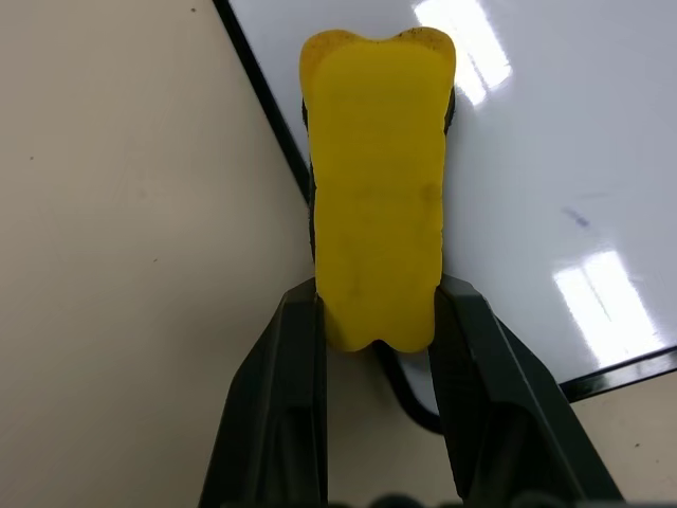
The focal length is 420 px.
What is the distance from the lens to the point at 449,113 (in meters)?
0.092

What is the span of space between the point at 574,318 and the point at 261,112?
99mm

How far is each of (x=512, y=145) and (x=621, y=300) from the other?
4.5cm

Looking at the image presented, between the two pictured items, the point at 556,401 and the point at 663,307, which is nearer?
the point at 556,401

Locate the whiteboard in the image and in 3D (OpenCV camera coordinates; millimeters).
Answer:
[550, 159], at (53, -23, 101)

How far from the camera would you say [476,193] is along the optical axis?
0.105 metres

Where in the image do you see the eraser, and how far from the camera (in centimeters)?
(376, 191), 8.3 centimeters

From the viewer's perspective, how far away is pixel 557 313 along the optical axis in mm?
101

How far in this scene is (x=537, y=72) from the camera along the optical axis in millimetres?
101

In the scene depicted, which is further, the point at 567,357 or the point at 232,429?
the point at 567,357

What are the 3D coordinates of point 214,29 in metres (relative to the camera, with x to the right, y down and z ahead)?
(-0.035, -0.066, 0.120)

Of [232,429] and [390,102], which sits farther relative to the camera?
[390,102]

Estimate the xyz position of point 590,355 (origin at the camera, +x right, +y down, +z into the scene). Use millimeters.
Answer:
(62, 24, 99)

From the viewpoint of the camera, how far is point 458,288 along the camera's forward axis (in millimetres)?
83

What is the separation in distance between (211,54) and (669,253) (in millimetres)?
129

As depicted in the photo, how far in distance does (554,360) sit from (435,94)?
69mm

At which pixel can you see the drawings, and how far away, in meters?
[577, 219], 0.100 meters

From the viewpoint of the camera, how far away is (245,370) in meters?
0.068

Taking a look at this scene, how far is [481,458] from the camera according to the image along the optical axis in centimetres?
6.6

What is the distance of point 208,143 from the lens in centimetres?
11.5
